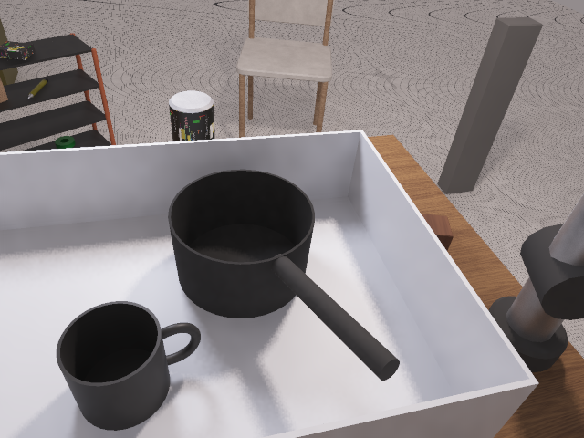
The depth gap between the mug @ x=116, y=354 and the farther pot @ x=254, y=233 is 6 inches.
The mug @ x=116, y=354 and the pot @ x=254, y=233 are 9 inches apart.
The Euclidean distance from the point at x=203, y=302 to the point at x=484, y=80 measures 68 inches.
Between the point at x=77, y=250 and the point at x=10, y=133, the nearer to the camera turns out to be the point at x=77, y=250.
